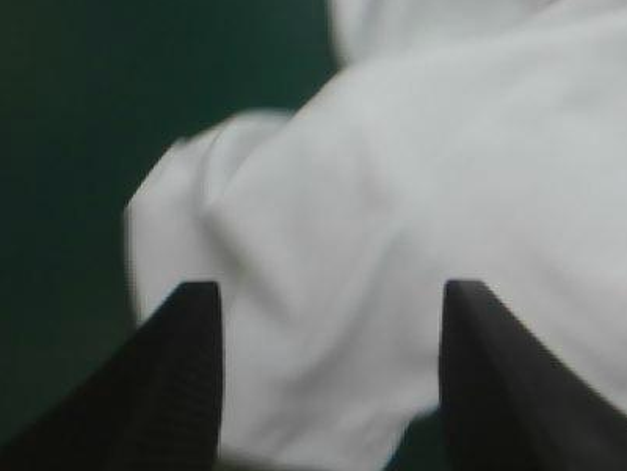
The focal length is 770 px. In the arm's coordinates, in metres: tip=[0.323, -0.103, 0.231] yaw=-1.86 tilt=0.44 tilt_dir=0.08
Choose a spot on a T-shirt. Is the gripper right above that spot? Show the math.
T-shirt: at (510, 154)
Spot straight below the gripper: (409, 242)
Error right in the picture ~ 0.035 m
Error up in the picture ~ 0.029 m
Picture right, in the arm's axes = (cos(yaw), sin(yaw)) = (cos(-1.86), sin(-1.86)) = (-0.285, -0.958)
Picture up, in the arm's axes = (-sin(yaw), cos(yaw)) = (0.958, -0.285)
Move = error right * picture right + error up * picture up = 0.035 * (-0.285, -0.958) + 0.029 * (0.958, -0.285) = (0.018, -0.042) m
Target = tip + move = (0.323, -0.103) + (0.018, -0.042) = (0.341, -0.145) m
Length of the move = sqrt(0.018**2 + (-0.042)**2) = 0.046 m
Lined up (within 0.02 m)? 0.046 >= 0.02, so no
